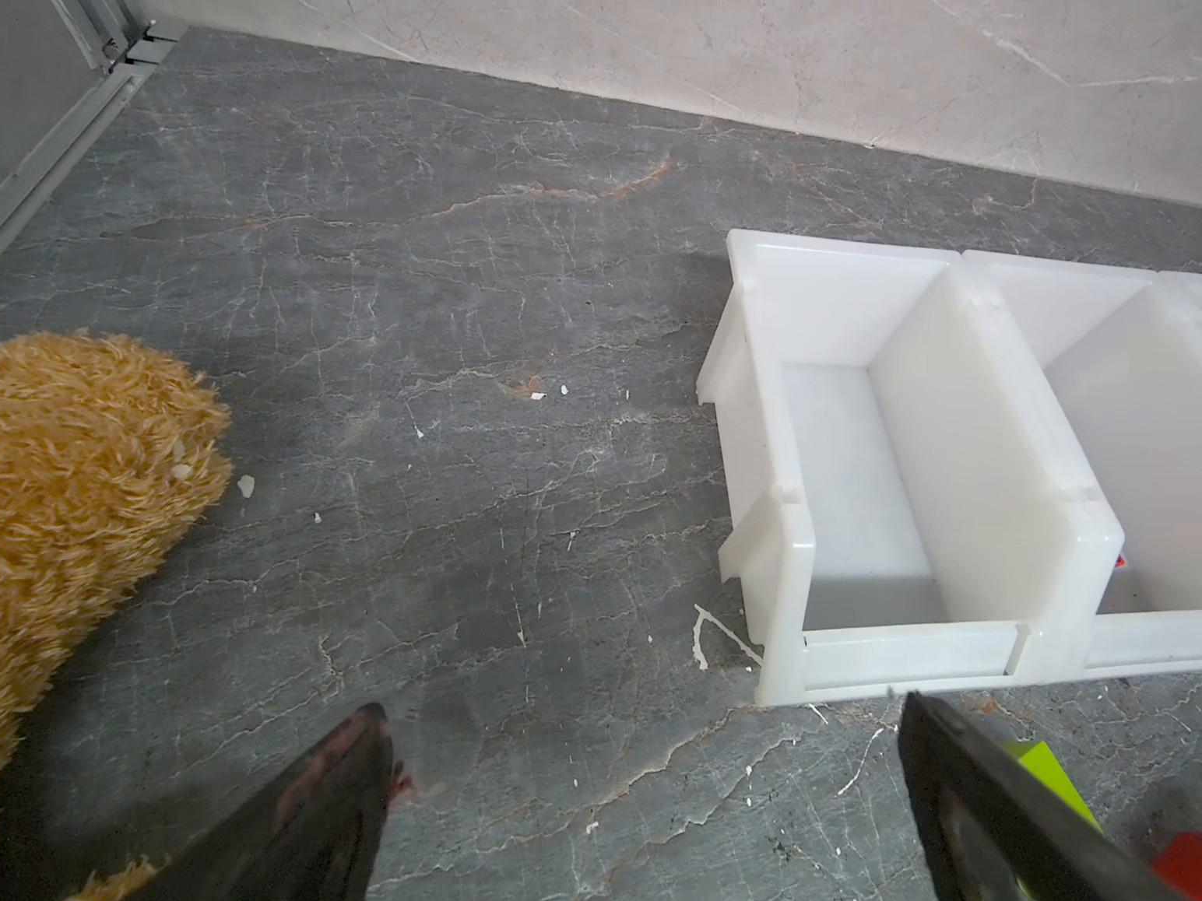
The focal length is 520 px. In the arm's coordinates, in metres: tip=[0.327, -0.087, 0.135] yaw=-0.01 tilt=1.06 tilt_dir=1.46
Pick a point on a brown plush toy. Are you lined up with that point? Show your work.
Brown plush toy: at (65, 464)
Spot straight below the gripper: (598, 782)
Error right in the image ≈ -0.155 m
Error up in the image ≈ 0.065 m
Image right, in the arm's axes = (cos(yaw), sin(yaw)) = (cos(-0.01), sin(-0.01)) = (1.000, -0.010)
Image up, in the arm's axes = (-sin(yaw), cos(yaw)) = (0.010, 1.000)
Move = error right × image right + error up × image up = -0.155 × (1.000, -0.010) + 0.065 × (0.010, 1.000) = (-0.154, 0.067) m
Goal = tip + move = (0.327, -0.087) + (-0.154, 0.067) = (0.173, -0.020) m
Distance to move = √((-0.154)² + 0.067²) = 0.168 m
Lined up (within 0.02 m)? 0.168 ≥ 0.02, so no
